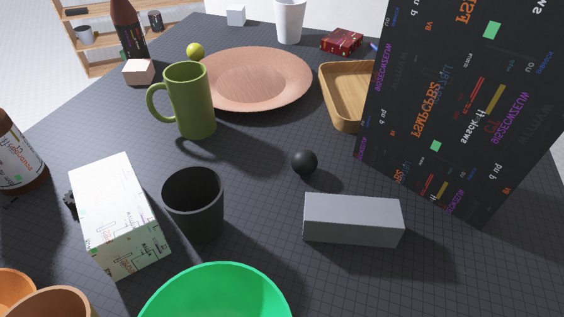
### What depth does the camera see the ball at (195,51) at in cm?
69 centimetres.

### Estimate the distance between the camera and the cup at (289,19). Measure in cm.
73 centimetres.

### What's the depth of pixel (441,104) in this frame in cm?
36 centimetres.

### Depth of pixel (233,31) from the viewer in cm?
84 centimetres.

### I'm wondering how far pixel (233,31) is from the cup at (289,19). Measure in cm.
18 centimetres.

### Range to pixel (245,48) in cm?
72 centimetres.

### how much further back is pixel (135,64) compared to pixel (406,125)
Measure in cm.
24 centimetres.

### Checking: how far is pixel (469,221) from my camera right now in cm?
41 centimetres.

